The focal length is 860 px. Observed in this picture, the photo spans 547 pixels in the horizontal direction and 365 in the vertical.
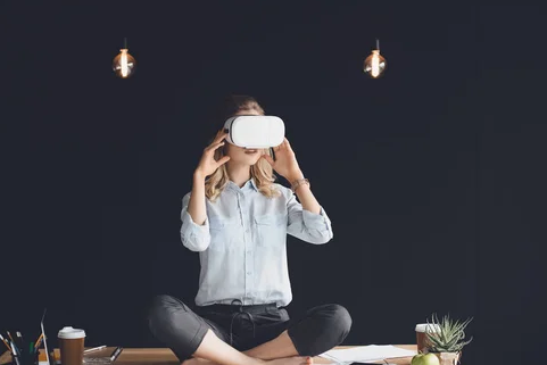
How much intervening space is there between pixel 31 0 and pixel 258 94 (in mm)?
1201

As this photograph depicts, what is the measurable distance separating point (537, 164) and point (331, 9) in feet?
4.33

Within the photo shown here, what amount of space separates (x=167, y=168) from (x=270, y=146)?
98 centimetres

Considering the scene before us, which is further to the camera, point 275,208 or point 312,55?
point 312,55

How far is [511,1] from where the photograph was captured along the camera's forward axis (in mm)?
4409

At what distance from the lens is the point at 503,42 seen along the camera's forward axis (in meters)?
4.41

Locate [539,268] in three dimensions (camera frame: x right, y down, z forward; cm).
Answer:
(137, 44, 443)

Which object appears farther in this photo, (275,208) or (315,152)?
(315,152)

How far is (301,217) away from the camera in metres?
3.57

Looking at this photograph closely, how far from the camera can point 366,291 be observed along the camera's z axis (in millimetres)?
4374

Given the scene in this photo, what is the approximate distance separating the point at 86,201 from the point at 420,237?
168cm

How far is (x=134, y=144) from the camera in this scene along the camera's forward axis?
4258 mm

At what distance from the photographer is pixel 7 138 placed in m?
4.22

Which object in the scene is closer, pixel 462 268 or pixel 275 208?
pixel 275 208

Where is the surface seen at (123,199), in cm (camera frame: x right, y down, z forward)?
(-74, 8, 426)

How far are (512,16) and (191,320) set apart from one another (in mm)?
2356

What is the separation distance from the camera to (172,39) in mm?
4286

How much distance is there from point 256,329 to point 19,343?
0.90m

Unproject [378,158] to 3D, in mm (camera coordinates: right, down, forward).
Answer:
(529, -121, 4363)

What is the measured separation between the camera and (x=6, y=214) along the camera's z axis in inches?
166

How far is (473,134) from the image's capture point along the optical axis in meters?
4.41
